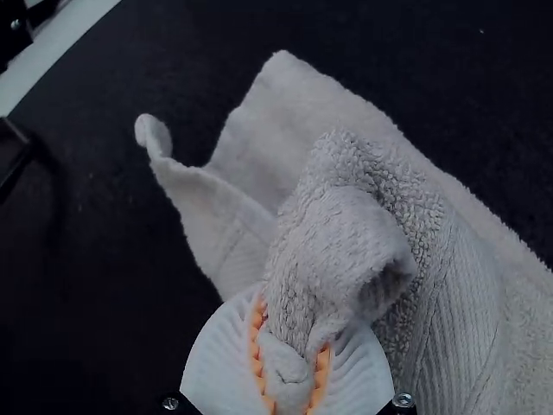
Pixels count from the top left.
- Estimate the camera's range to point x=337, y=49. Reply in plain English.
- Relative to the camera, point x=337, y=49 sits at a depth of 9.9 inches.
- What's the camera's distance to the towel at x=294, y=113? Reply in plain English.
- The towel at x=294, y=113 is at a depth of 7.6 inches.
- From this vantage point, how far off is point x=25, y=354? Reply in plain English.
- The distance from the camera to point x=25, y=354 is 10.5 inches.
- How far is point x=458, y=75 from me, looking through this camera? Reply in plain English.
- Looking through the camera, point x=458, y=75 is about 8.2 inches away.
- Point x=69, y=314 is how far from the camera? Reply in plain English.
- From where the picture was taken, point x=69, y=314 is about 10.2 inches away.
- Tell me how far into the scene point x=390, y=133 sits, measured from the camera. Reply in plain English.
- From the lens, point x=390, y=133 is about 7.1 inches away.
- From the camera, how far is point x=156, y=194? Reply in plain English.
- The picture puts point x=156, y=194 at a depth of 10.4 inches.
